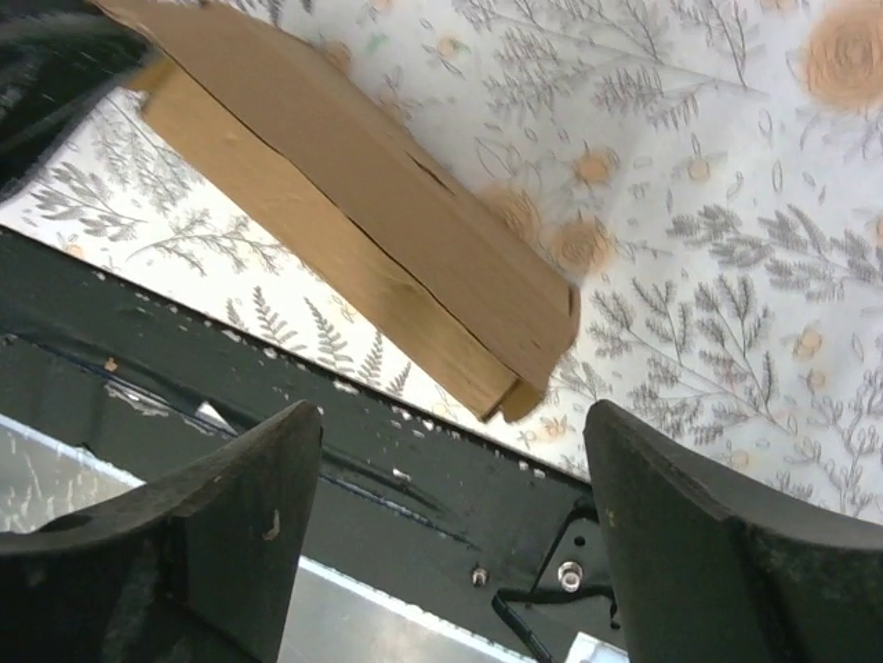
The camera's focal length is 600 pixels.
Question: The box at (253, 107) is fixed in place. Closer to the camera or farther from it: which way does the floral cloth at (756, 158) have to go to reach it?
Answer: Closer

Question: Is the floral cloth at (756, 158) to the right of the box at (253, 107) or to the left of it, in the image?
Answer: Right

